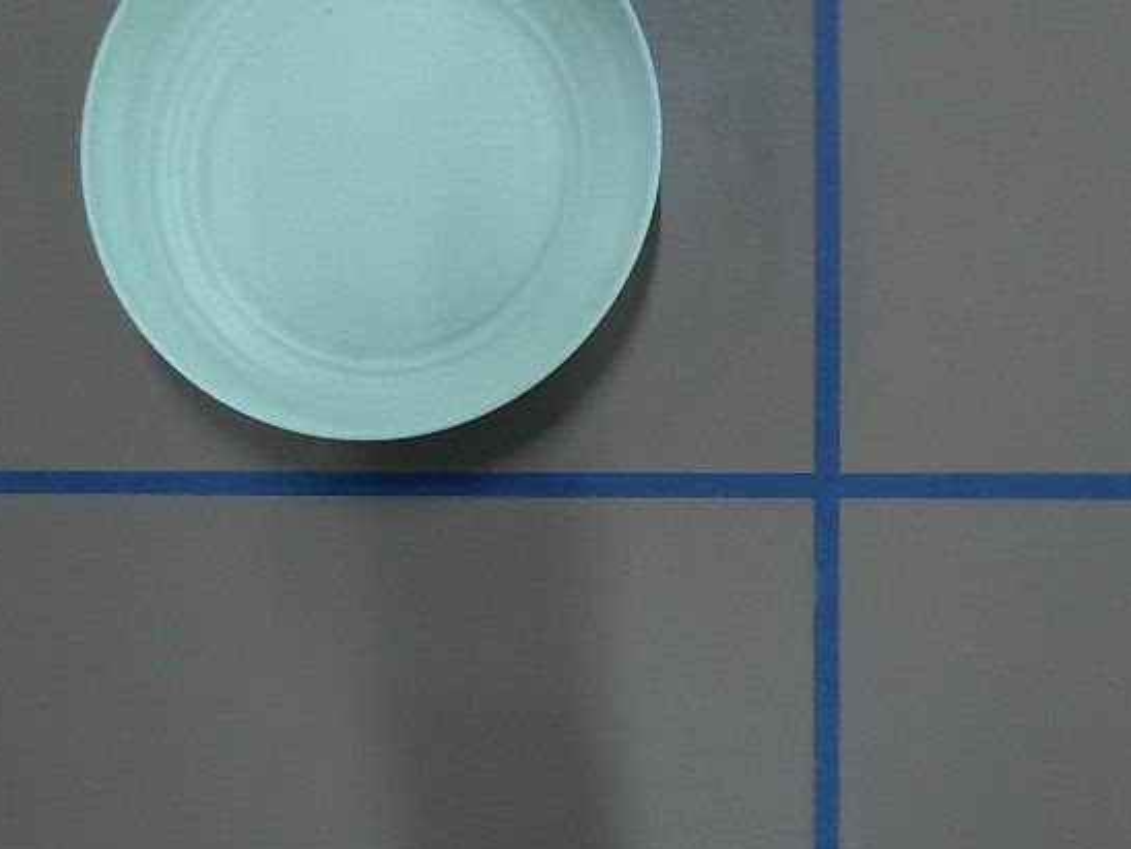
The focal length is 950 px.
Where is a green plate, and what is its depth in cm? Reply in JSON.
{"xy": [370, 211], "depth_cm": 39.3}
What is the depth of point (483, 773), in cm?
39.4
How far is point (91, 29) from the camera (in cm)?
40.9
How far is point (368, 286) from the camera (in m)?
0.393
